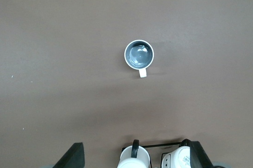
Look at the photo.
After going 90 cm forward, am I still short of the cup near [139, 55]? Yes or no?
no
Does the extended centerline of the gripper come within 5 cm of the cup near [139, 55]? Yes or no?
no
